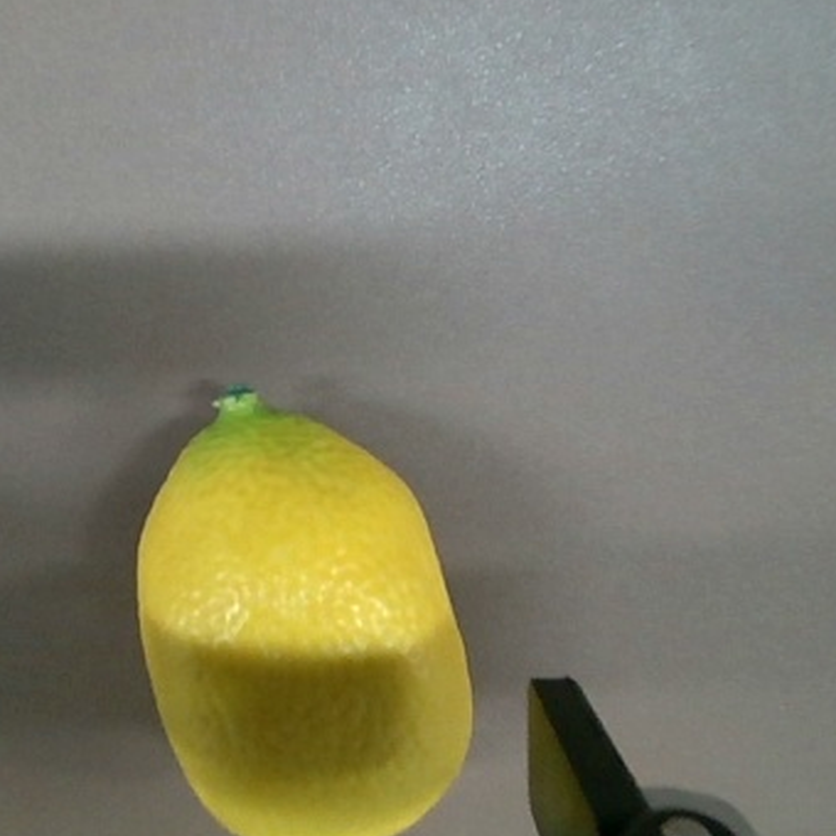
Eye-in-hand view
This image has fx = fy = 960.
In the wrist camera image, the vertical offset of the lemon near column 303, row 625 from the gripper's pointing line is 0.5 inches up.
Lining my fingers up with the lemon near column 303, row 625 takes a sideways move of 0.4 inches to the right.
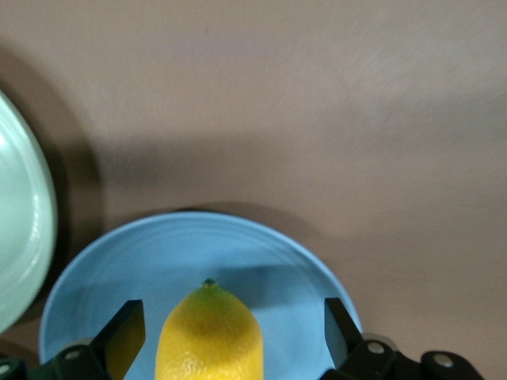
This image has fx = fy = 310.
In the wrist camera image, the vertical offset of the lemon from the gripper's pointing line is 0.4 inches down.
Lining my fingers up with the blue plate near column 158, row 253 takes a sideways move of 1.9 inches to the left.
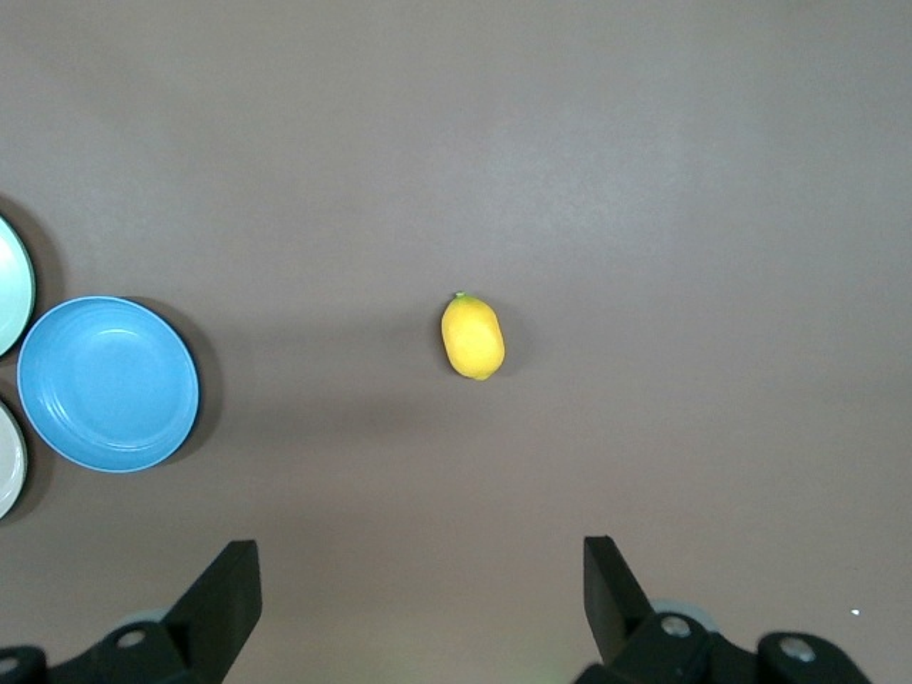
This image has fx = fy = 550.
In the wrist camera image, the vertical offset of the lemon from the gripper's pointing line is 0.9 inches up.
Lining my fingers up with the lemon takes a sideways move of 1.1 inches to the right.
